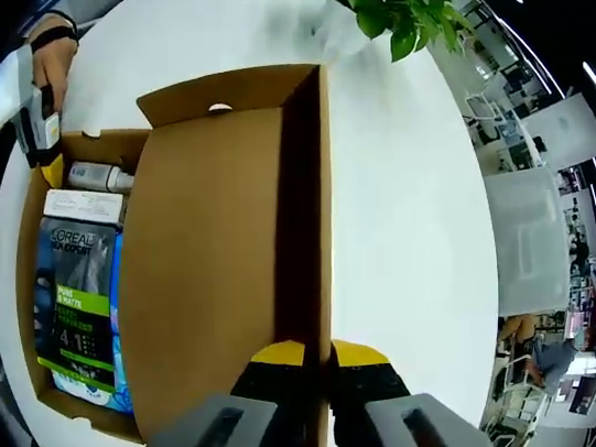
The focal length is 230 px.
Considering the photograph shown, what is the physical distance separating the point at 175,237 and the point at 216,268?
0.04 m

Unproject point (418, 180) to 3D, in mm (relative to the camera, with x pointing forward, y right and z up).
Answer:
(408, 234, 89)

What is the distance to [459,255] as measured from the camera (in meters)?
0.41

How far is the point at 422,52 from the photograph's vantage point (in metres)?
0.67

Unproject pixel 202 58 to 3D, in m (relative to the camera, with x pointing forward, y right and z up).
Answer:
(0.311, -0.175, 0.296)

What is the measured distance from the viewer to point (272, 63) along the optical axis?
35.7 cm

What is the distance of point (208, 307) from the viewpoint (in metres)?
0.13

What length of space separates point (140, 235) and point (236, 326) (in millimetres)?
100

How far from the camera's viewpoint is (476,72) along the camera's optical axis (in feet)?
7.66

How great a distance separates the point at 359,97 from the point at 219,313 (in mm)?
453

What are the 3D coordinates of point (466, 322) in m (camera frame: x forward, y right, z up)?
(0.383, 0.375, -0.217)

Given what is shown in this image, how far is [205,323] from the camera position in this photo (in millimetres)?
128

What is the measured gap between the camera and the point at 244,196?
5.84 inches

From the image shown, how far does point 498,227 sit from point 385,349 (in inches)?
22.94

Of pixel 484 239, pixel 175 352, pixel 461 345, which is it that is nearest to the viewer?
pixel 175 352

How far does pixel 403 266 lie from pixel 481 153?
10.502 ft

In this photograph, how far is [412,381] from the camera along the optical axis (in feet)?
0.99

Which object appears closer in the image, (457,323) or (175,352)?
(175,352)

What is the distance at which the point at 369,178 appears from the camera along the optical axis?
0.36m

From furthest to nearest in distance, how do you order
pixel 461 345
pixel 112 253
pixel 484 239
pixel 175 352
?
pixel 484 239
pixel 461 345
pixel 112 253
pixel 175 352

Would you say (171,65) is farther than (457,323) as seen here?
No

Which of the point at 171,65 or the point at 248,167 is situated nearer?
the point at 248,167

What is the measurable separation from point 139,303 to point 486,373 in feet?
2.61
